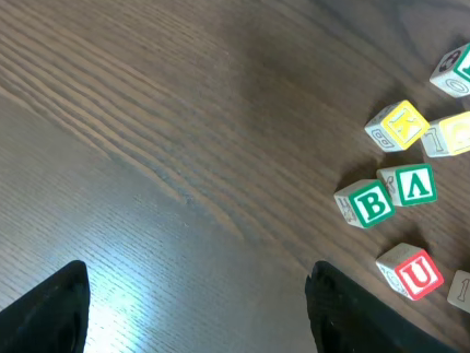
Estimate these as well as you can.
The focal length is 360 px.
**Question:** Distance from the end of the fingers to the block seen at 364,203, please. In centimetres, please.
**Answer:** 22.9

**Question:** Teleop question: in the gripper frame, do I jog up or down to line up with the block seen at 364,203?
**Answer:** down

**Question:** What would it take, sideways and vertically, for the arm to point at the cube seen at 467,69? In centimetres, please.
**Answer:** 22.1 right, then 1.0 up

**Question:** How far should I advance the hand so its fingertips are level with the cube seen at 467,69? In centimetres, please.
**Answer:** 21.9

